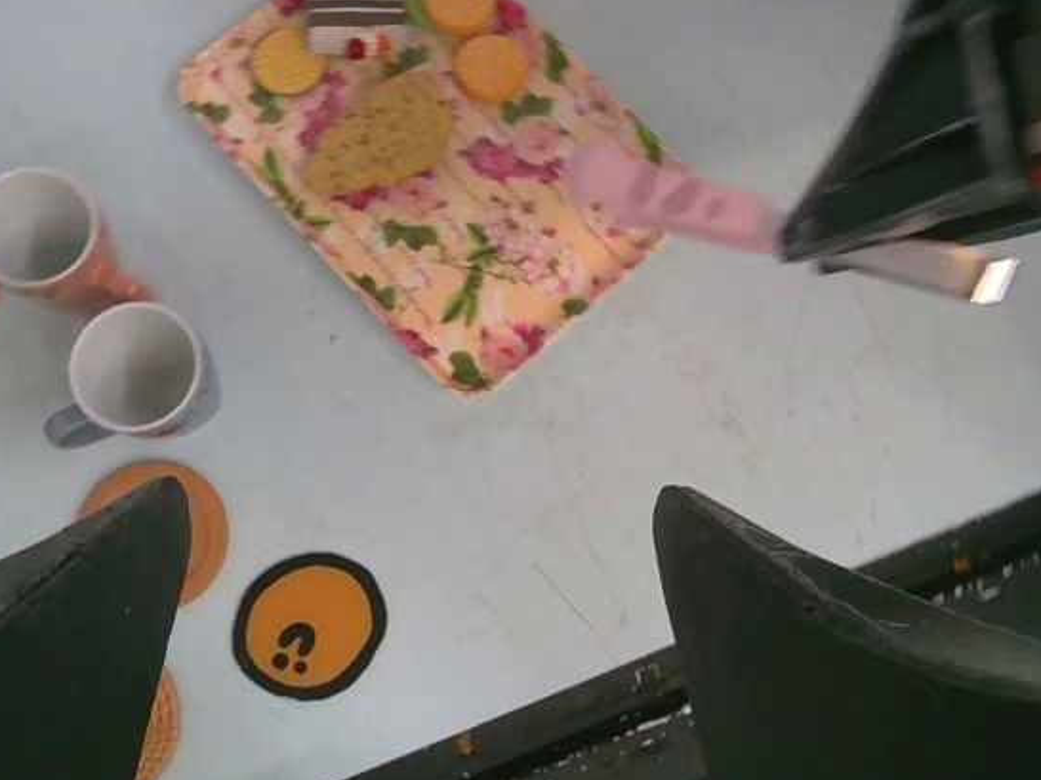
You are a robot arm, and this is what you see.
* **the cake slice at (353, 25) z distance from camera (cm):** 52.2
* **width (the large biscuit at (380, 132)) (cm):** 5.9
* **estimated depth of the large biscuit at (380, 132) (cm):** 51.4
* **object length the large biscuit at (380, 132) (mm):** 103
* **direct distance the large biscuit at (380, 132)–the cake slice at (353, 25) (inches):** 2.9
